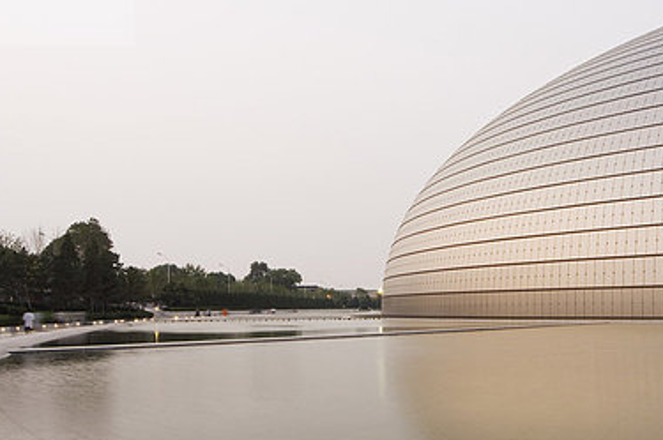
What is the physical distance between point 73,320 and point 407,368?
41306 millimetres

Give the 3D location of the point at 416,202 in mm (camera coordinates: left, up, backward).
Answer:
(-6369, 1281, -45340)

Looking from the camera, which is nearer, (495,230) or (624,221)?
(624,221)

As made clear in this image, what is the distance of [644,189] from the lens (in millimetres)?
27086

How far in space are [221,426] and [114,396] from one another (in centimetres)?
286

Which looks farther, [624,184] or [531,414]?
[624,184]

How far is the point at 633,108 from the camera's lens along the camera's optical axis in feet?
98.8

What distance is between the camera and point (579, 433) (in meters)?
5.34

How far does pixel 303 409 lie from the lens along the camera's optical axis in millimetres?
7151

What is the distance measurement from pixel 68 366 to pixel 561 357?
32.7 feet

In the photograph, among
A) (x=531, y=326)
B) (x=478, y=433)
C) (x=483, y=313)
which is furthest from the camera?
(x=483, y=313)

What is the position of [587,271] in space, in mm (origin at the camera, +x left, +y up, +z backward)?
(-12217, -2423, -28010)

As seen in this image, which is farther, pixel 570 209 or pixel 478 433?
pixel 570 209

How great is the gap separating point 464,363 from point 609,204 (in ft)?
65.5

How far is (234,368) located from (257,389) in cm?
298

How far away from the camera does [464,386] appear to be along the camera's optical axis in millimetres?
8580

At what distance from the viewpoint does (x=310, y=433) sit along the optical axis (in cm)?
583

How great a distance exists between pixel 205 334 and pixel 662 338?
16.8 metres

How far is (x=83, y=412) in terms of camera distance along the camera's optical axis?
7374 millimetres

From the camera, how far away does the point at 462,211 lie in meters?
36.1

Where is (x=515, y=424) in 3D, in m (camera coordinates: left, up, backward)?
(-1.84, -2.05, -5.84)

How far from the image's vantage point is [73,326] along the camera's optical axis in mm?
40160

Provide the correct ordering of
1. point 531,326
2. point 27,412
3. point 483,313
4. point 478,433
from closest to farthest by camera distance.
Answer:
1. point 478,433
2. point 27,412
3. point 531,326
4. point 483,313
